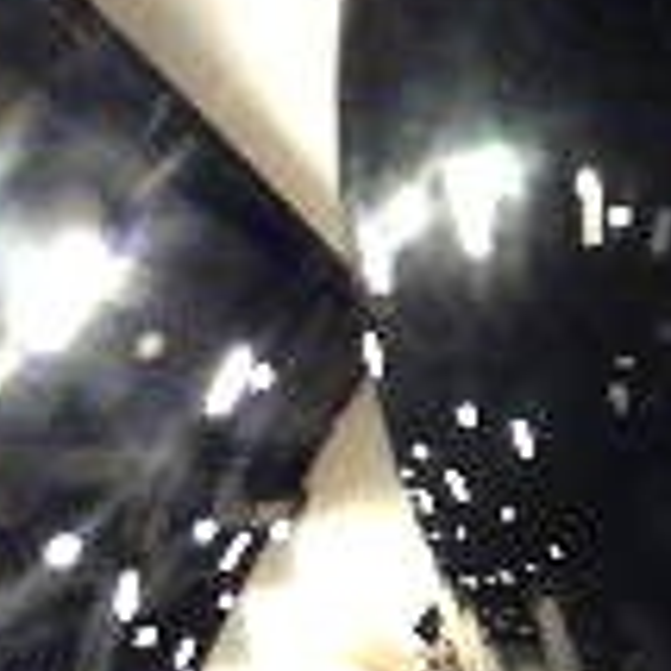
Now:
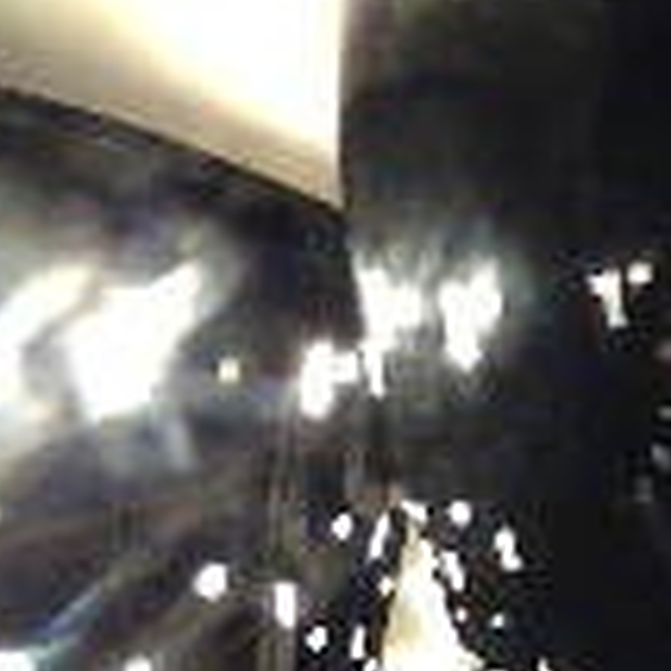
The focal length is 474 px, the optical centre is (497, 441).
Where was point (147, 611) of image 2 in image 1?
out of view
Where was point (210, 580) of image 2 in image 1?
[59, 549]
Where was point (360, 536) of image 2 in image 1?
[217, 545]
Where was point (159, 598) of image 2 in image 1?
[7, 554]
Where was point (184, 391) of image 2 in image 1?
[98, 350]
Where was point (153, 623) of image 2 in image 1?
out of view
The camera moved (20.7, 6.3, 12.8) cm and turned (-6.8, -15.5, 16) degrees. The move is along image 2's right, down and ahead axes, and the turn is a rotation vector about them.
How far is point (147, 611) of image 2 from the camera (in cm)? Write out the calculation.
In image 1: out of view, so can't triangulate
Depth: about 297.1 cm
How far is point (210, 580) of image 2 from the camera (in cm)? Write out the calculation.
In image 1: (59, 549)
Lens distortion: too large to triangulate
Depth: about 338.1 cm
